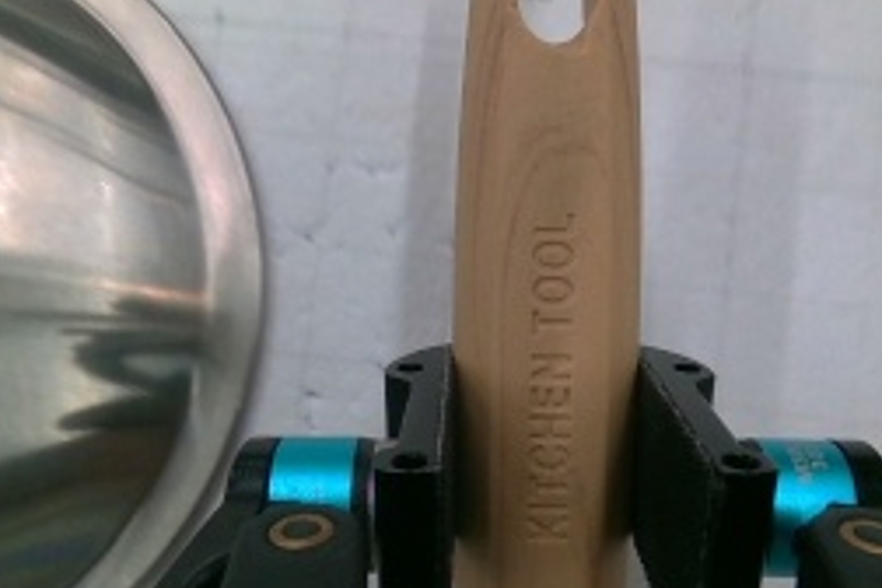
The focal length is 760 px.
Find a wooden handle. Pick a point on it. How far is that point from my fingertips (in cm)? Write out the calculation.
Where the fingertips would meet: at (534, 425), depth ≈ 11.4 cm
Wooden handle: at (547, 134), depth ≈ 8.7 cm
Forward = object depth - fingertip depth = 8.7 - 11.4 = -2.7 cm
Right of the fingertips ≈ -0.1 cm
Down from the fingertips ≈ -3.5 cm
Straight-line distance = √(forward² + right² + down²) = √((-2.7)² + (-0.1)² + (-3.5)²) = 4.4 cm
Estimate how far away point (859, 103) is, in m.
0.13
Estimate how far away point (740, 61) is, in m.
0.13
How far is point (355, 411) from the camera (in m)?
0.13
